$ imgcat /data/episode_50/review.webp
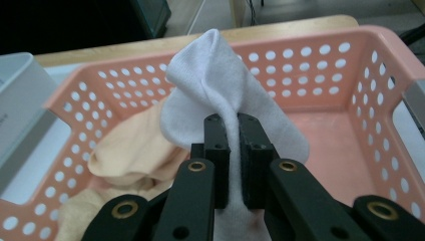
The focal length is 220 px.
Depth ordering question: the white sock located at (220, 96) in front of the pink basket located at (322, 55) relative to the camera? yes
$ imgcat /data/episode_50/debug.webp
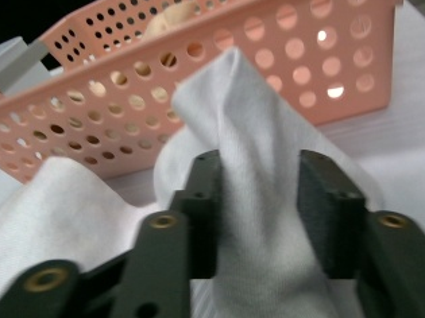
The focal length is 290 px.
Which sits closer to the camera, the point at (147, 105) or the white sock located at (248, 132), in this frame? white sock located at (248, 132)
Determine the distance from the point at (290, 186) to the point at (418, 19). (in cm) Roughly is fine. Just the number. 20
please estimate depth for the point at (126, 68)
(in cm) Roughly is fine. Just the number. 15
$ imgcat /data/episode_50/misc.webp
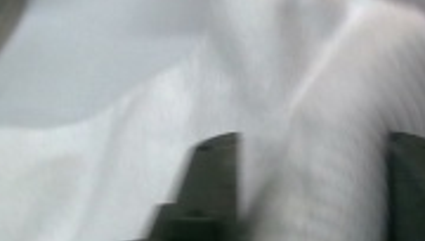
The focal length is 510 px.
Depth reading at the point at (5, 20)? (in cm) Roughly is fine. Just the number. 26
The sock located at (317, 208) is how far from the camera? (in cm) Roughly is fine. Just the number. 8
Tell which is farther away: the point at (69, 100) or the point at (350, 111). point at (69, 100)
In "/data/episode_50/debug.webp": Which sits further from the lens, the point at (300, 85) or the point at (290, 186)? point at (300, 85)
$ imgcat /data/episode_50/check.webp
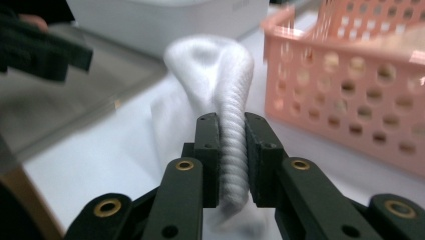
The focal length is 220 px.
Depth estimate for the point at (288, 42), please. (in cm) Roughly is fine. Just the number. 15
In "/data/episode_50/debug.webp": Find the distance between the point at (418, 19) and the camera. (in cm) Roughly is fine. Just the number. 21
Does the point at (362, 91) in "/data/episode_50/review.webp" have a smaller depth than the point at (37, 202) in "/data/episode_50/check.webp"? no
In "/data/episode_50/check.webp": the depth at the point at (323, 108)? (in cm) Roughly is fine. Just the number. 16
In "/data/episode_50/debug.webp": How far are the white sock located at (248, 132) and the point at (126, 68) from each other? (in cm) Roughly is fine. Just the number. 8
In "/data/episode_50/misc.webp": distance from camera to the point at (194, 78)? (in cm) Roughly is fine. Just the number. 15
